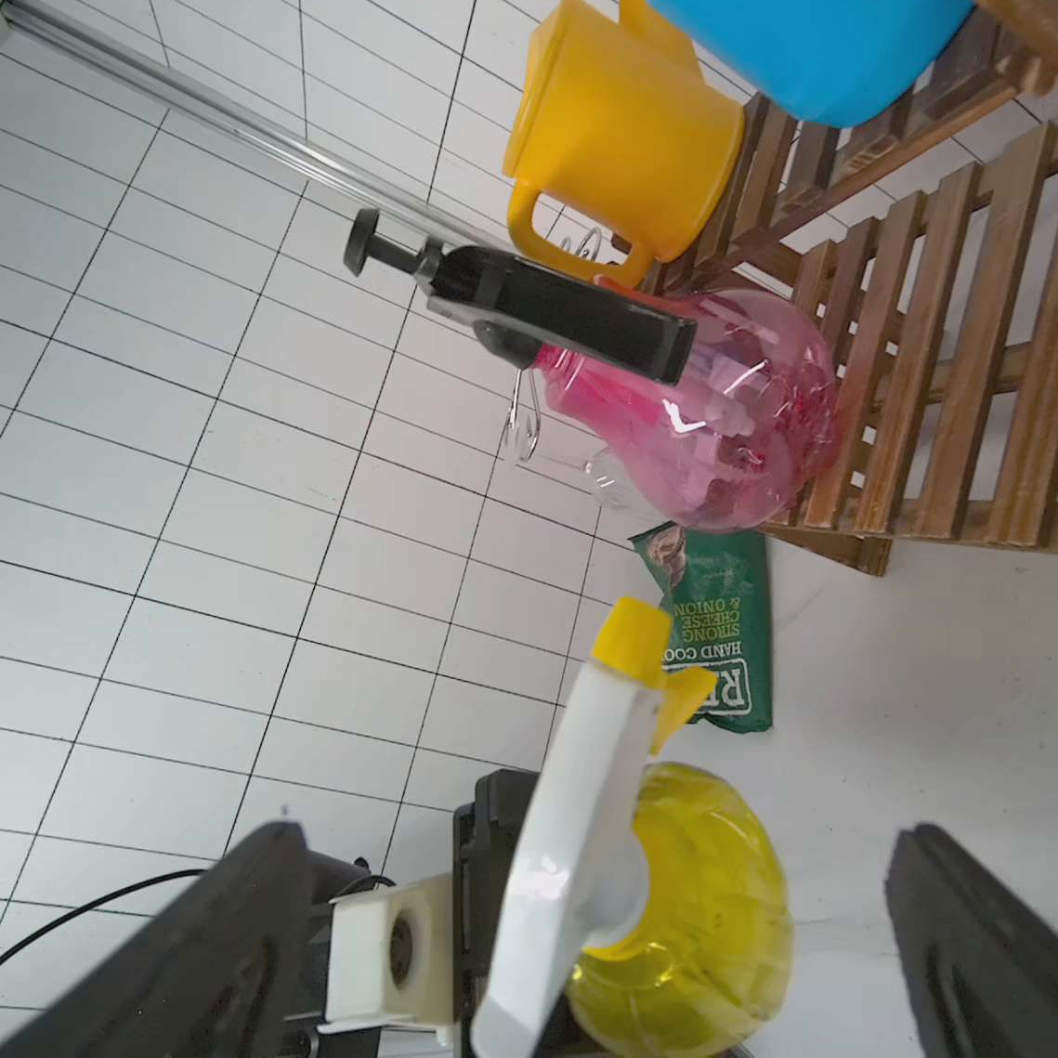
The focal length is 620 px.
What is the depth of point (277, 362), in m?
0.774
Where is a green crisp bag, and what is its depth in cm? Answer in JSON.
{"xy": [708, 568], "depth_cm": 67.7}
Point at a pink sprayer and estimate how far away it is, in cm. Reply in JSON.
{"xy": [745, 410], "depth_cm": 35.6}
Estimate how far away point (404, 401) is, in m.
0.830
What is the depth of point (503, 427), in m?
0.882
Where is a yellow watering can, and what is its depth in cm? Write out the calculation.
Pixel: (627, 138)
Edges: (512, 193), (698, 66)
Apparent size = sqrt((698 - 512)**2 + (193 - 66)**2) = 225 px
Actual size ~ 12.7 cm
Depth = focal length * actual size / apparent size = 620 * 12.7 / 225 = 35.0 cm
